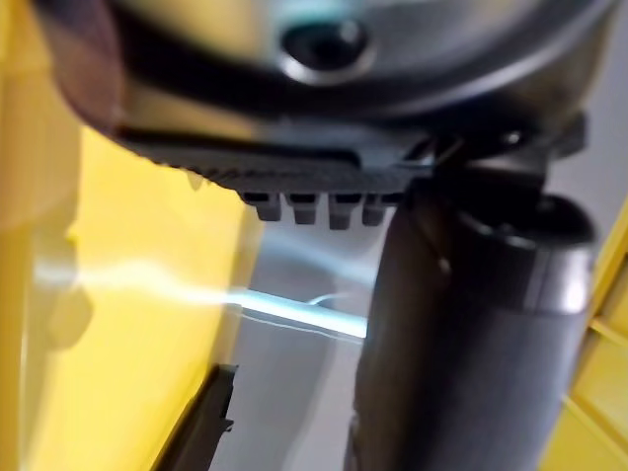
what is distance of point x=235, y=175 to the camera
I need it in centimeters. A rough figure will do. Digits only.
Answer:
7
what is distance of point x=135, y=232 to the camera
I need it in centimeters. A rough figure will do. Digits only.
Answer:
13
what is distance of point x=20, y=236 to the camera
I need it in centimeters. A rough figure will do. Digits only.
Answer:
8
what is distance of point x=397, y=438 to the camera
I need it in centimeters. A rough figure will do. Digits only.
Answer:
6
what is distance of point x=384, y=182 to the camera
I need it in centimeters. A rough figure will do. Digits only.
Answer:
7
